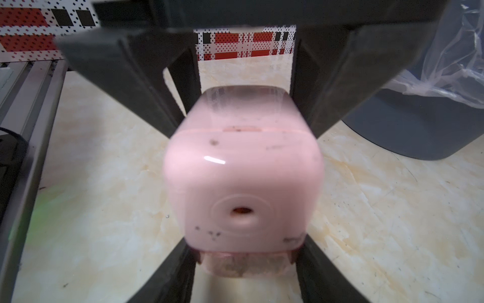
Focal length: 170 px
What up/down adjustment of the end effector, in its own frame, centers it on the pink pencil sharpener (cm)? You need 6.2 centimeters up.
